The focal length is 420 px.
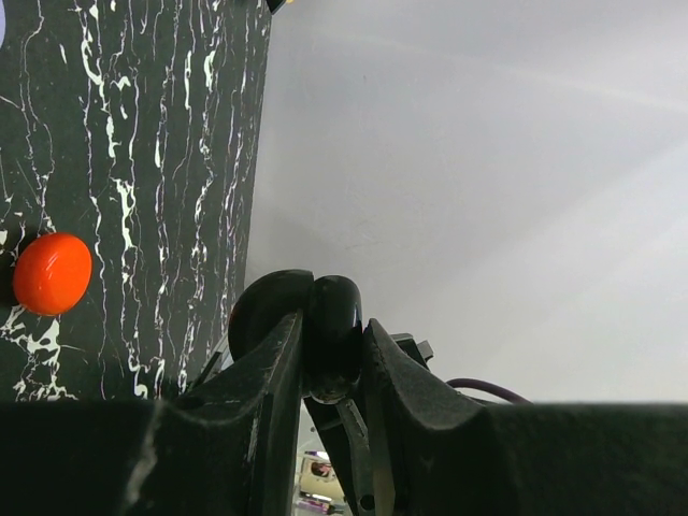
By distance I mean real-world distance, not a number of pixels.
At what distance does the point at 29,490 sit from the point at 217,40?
498mm

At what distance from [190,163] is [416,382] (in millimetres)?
419

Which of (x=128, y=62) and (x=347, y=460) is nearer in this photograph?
(x=347, y=460)

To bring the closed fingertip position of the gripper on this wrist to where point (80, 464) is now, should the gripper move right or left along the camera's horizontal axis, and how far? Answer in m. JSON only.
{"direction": "left", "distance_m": 0.017}

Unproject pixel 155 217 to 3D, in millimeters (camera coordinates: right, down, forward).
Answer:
(-167, -40, 388)

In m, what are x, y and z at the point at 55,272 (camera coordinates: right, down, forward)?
(-0.158, 0.007, 0.235)

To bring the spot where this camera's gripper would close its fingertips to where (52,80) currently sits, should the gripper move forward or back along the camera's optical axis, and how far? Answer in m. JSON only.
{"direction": "forward", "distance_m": 0.082}

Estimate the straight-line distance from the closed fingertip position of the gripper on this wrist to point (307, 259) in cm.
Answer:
66.4

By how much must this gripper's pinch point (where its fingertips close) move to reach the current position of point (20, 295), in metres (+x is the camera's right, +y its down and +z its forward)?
(-0.171, 0.000, 0.079)

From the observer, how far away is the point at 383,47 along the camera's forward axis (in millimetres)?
671

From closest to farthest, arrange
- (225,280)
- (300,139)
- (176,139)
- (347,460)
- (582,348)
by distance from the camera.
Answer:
(347,460) < (176,139) < (225,280) < (300,139) < (582,348)

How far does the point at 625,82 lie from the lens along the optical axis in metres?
0.65

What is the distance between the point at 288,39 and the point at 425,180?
12.73 inches

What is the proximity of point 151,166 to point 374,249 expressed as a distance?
492mm

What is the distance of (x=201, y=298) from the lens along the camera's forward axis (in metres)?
0.56

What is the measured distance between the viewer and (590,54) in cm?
64.5

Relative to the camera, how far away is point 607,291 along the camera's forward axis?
2.519 feet

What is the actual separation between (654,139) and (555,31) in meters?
0.24

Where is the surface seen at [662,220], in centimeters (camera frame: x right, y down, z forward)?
(56.0, -6.8, 71.4)

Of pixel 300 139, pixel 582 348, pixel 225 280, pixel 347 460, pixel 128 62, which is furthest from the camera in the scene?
pixel 582 348

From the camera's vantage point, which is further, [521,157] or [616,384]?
[616,384]

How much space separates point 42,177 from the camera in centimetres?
23.8

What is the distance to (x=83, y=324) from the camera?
30.6 centimetres

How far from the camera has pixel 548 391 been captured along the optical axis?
851 mm

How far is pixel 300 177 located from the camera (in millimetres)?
754

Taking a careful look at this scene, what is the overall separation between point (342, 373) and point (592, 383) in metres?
0.89
